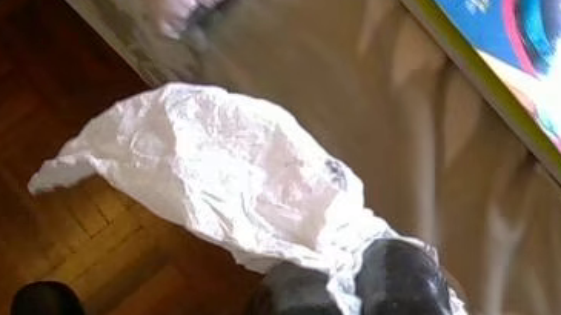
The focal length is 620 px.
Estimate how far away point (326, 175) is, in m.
0.10
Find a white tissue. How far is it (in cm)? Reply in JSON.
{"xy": [222, 163], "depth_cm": 9.9}
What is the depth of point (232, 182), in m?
0.10
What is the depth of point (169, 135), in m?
0.10
